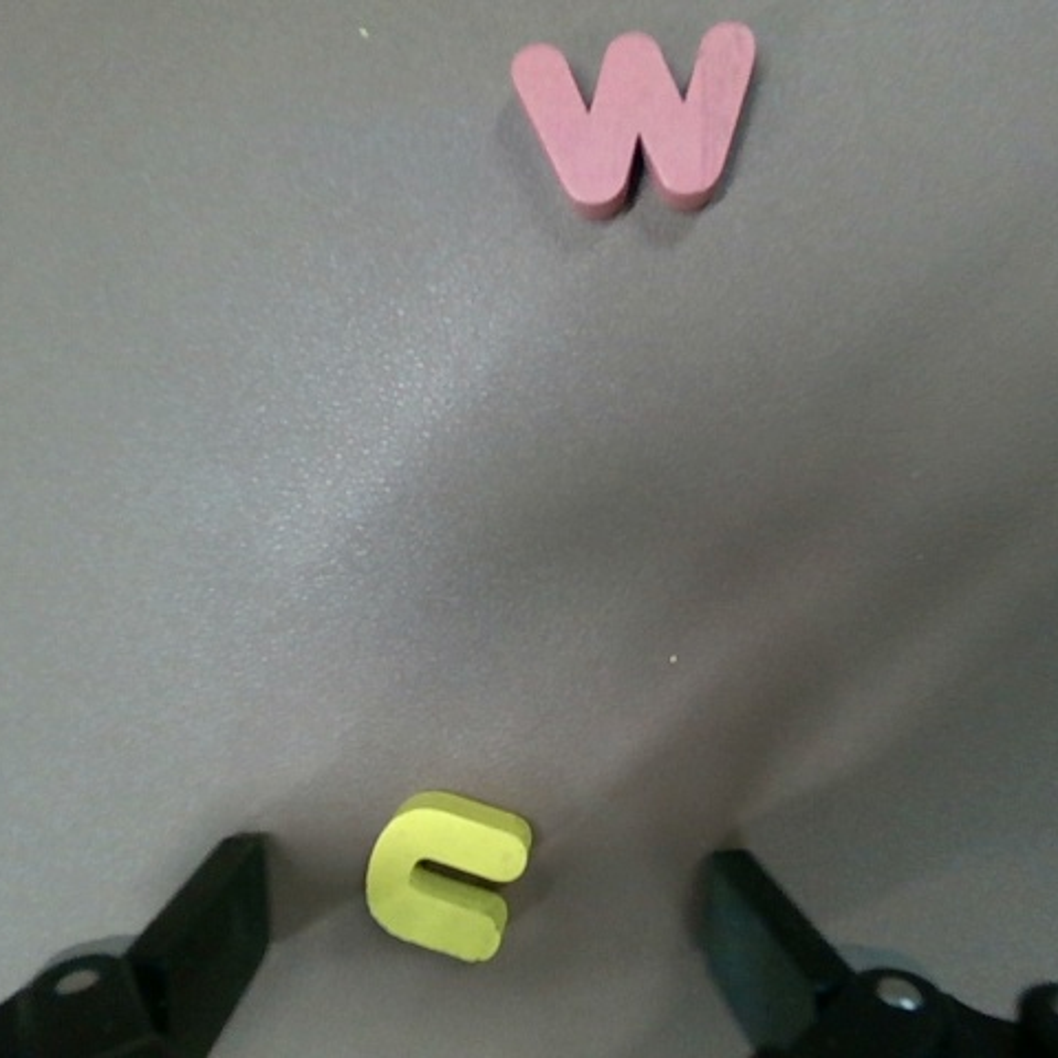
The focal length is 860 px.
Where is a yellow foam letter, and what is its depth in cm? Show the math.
Pixel: (428, 909)
Endpoints: (421, 944), (469, 799)
Span in the image = sqrt((469 - 421)**2 + (944 - 799)**2) = 153 px
Actual span ~ 2.5 cm
Depth = focal length * actual span / span in the image = 860 * 2.5 / 153 = 14.1 cm
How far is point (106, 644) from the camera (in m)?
0.147
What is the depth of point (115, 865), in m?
0.150
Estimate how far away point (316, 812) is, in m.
0.146
